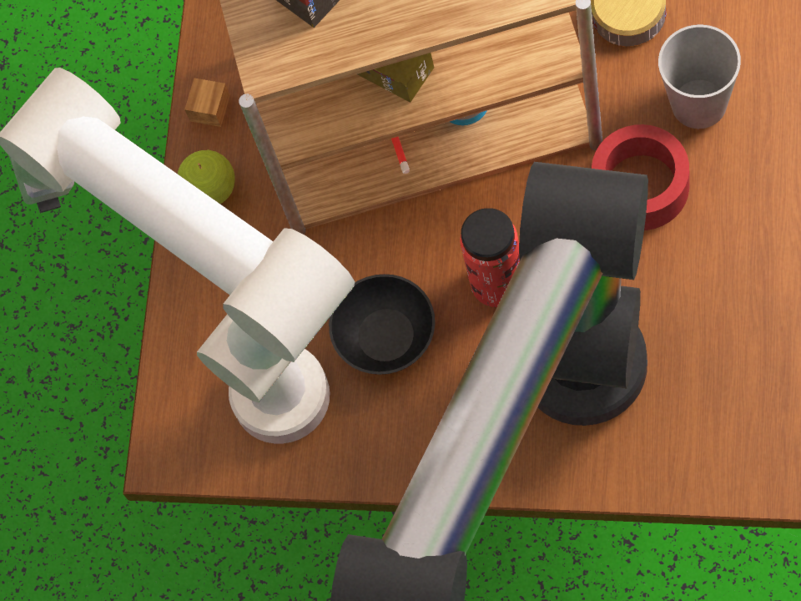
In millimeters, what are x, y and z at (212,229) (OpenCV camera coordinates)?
(-170, -64, 2088)

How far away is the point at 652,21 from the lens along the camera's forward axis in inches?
102.68

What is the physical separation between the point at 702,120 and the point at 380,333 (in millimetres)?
428

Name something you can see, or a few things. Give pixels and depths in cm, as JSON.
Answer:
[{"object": "bowl", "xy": [382, 325], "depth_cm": 254.6}, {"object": "block", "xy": [207, 102], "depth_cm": 264.1}]

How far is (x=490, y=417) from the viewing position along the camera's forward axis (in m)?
2.231

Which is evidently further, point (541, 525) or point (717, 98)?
point (541, 525)

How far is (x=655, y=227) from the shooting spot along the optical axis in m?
2.551

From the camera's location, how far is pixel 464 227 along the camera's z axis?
2.422 m

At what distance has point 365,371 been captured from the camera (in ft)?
8.172

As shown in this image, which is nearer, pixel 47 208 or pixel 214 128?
pixel 47 208

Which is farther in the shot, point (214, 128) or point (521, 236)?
point (214, 128)

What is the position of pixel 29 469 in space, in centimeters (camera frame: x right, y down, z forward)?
(-51.4, 23.4, 320.8)

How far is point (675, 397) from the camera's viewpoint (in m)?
2.481

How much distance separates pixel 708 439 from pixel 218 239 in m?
0.652

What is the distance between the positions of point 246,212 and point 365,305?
186 mm

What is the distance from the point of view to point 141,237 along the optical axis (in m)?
3.317

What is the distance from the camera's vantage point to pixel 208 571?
3.125 meters

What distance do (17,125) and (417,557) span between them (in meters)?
0.559
